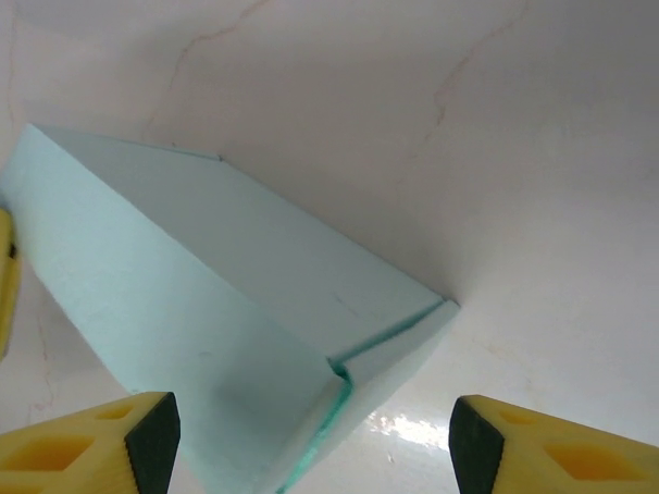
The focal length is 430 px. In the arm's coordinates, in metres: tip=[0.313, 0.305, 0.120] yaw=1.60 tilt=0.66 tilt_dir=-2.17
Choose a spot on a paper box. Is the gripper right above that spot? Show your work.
Paper box: at (210, 293)
Spot straight below the gripper: (315, 414)
Gap right in the picture ≈ -0.032 m
Gap up in the picture ≈ 0.024 m
Picture right, in the arm's axes = (cos(yaw), sin(yaw)) = (cos(1.60), sin(1.60)) = (-0.029, 1.000)
Picture up, in the arm's axes = (-sin(yaw), cos(yaw)) = (-1.000, -0.029)
Move = gap right · picture right + gap up · picture up = -0.032 · (-0.029, 1.000) + 0.024 · (-1.000, -0.029) = (-0.023, -0.033) m
New position = tip + move = (0.313, 0.305) + (-0.023, -0.033) = (0.290, 0.272) m
Distance to move = √((-0.023)² + (-0.033)²) = 0.040 m
Lined up (within 0.02 m)? 0.040 ≥ 0.02, so no
